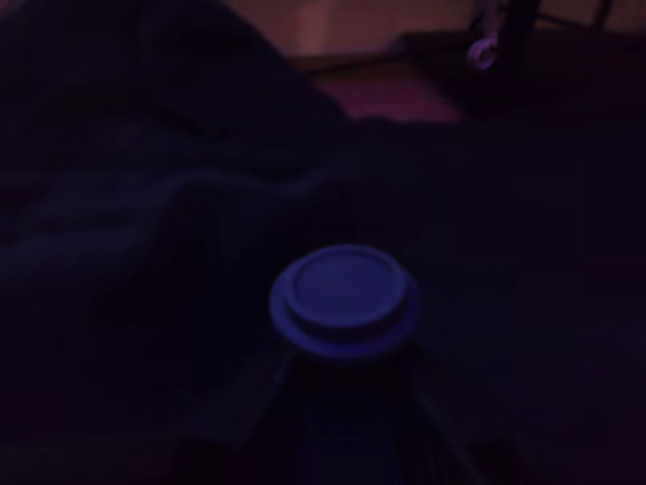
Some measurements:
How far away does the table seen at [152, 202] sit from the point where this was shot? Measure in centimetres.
13.9 cm
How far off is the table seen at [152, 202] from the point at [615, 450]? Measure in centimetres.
14.5 cm
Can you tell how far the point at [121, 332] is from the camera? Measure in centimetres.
12.7 cm
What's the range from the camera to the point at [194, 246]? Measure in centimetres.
14.0 cm
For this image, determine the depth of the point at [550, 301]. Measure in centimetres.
15.5 cm
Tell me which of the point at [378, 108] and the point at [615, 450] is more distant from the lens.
the point at [378, 108]
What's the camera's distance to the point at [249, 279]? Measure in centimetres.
15.0 cm
